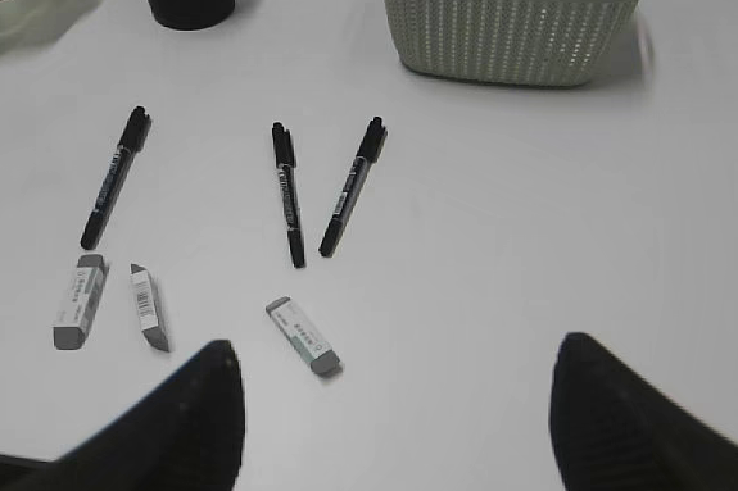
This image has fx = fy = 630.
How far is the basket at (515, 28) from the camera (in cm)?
48.2
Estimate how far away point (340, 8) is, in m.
0.596
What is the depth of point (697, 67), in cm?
54.0
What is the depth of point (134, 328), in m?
0.383
